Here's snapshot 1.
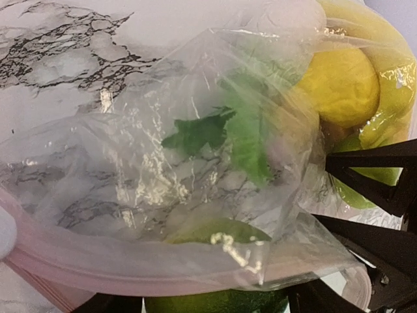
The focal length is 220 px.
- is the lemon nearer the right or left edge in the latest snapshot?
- right
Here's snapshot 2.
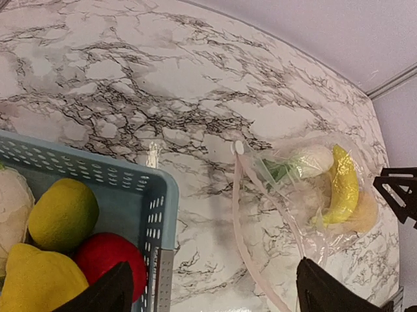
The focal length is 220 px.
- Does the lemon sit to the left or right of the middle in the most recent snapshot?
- left
